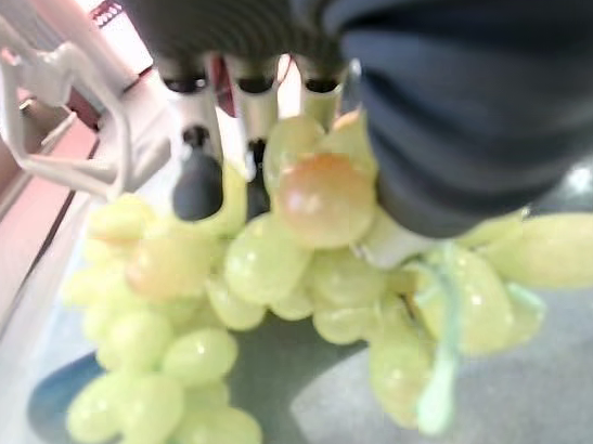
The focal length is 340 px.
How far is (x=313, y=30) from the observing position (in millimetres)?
65

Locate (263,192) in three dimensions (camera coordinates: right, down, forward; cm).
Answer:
(-1.3, -1.2, 13.6)

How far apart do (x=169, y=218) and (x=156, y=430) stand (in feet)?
0.237

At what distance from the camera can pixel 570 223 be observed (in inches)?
3.95

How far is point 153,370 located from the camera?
0.113 m

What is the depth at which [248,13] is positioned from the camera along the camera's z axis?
7.1cm

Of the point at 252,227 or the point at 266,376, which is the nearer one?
the point at 252,227

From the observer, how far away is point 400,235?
0.085 m

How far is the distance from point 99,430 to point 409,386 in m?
0.103

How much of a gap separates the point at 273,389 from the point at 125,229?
0.307 feet

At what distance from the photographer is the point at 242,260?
103 mm

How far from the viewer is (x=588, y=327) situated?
0.348ft

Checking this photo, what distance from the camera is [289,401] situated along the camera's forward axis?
13.7 centimetres

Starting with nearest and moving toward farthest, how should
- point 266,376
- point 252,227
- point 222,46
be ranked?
point 222,46, point 252,227, point 266,376

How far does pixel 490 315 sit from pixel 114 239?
5.51 inches

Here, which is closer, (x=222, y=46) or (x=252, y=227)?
(x=222, y=46)

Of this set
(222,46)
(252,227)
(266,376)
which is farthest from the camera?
(266,376)

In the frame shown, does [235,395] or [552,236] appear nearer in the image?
[552,236]

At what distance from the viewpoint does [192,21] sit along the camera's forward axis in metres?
0.073

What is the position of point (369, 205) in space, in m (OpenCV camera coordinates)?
(0.018, -0.004, 0.086)

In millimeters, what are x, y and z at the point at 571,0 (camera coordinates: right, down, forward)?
(30, -24, 39)

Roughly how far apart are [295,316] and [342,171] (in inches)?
2.38

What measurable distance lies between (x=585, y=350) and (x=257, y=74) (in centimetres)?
13.3
